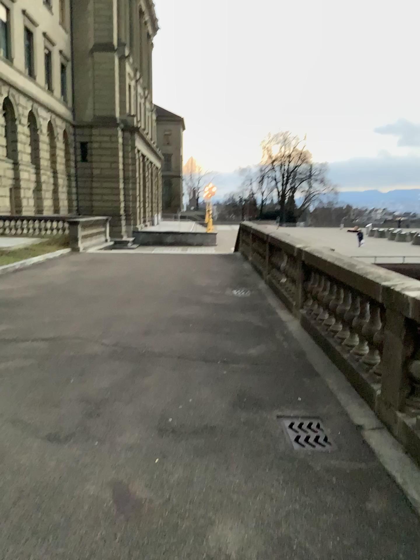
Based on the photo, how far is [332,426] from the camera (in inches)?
138

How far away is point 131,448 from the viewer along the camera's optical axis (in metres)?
3.01

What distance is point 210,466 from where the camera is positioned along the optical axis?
2883 mm

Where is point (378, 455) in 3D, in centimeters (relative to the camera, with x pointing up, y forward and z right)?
(-120, 310, 113)

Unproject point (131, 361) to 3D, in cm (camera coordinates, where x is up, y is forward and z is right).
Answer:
(-85, 457, -76)

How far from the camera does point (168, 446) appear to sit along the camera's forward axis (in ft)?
10.1

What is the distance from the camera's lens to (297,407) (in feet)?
12.5

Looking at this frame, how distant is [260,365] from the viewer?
183 inches

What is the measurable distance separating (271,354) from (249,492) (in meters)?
2.41

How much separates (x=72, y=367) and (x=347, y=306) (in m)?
2.70

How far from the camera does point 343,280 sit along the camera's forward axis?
4.64m

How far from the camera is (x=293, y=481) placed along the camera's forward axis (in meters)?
2.77

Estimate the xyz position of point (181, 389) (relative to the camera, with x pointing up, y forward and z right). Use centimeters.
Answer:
(-99, 400, -24)

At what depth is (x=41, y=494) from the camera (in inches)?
97.9

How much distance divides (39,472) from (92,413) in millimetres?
784

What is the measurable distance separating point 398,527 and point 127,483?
146 centimetres

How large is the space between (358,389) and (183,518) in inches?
90.0
